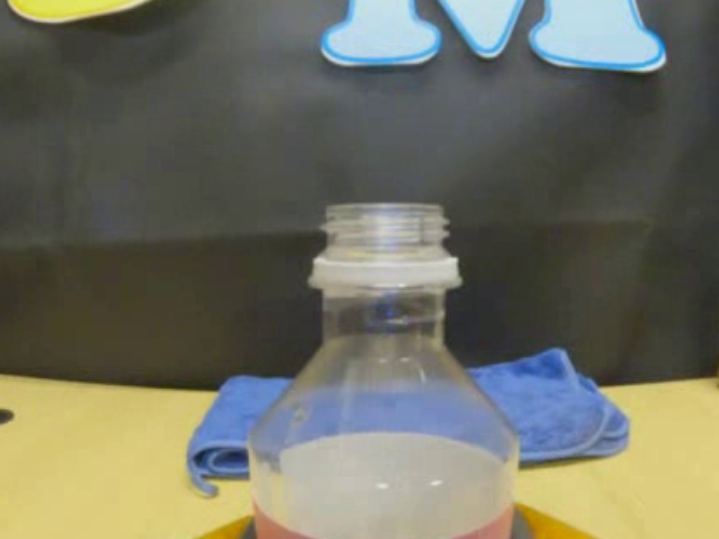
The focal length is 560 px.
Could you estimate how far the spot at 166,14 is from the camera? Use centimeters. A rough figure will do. approx. 55 centimetres
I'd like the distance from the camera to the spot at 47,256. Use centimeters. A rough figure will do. approx. 59 centimetres
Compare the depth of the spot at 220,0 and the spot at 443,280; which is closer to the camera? the spot at 443,280
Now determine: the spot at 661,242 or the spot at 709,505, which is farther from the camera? the spot at 661,242
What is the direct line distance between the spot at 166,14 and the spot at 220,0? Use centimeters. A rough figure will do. approx. 7 centimetres
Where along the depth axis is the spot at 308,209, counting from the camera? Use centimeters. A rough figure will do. approx. 56 centimetres
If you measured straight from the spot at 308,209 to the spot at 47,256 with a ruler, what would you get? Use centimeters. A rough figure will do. approx. 33 centimetres
